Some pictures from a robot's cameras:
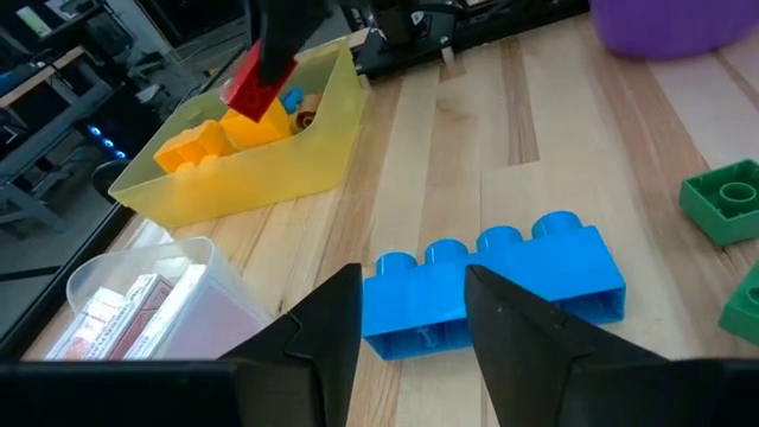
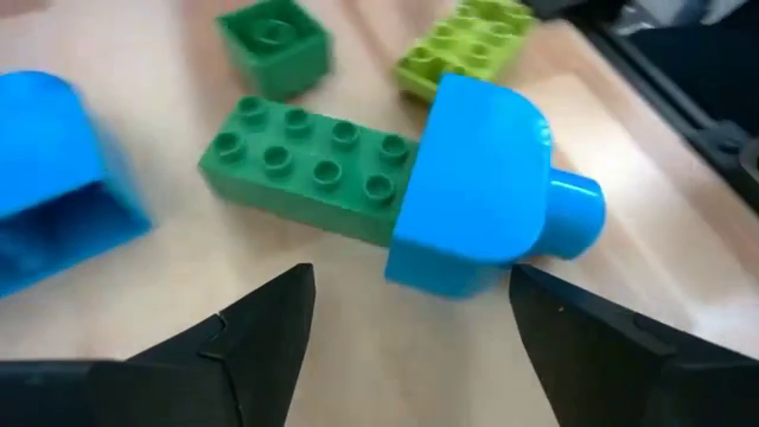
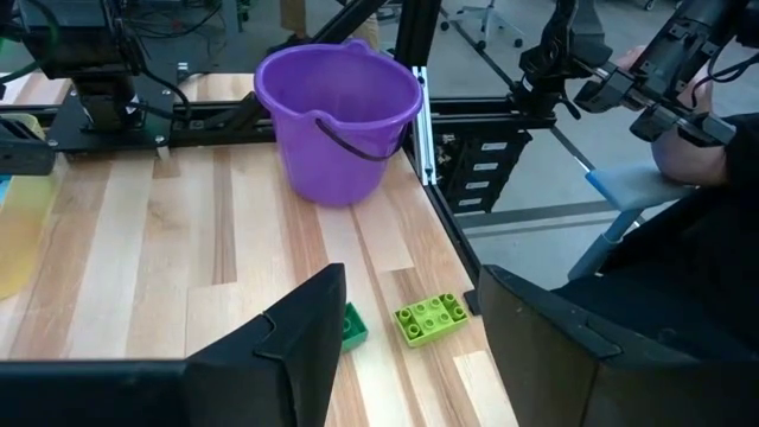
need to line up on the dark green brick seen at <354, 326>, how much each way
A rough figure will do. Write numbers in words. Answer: left by four centimetres / down by fifteen centimetres
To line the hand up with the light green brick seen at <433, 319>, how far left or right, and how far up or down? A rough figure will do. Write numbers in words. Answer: right by four centimetres / down by fifteen centimetres
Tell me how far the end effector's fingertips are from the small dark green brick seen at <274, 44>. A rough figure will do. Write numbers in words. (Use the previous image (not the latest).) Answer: ten centimetres
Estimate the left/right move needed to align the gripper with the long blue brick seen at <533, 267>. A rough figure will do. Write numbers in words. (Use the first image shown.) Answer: right by seven centimetres
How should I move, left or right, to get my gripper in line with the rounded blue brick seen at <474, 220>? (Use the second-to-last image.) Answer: right
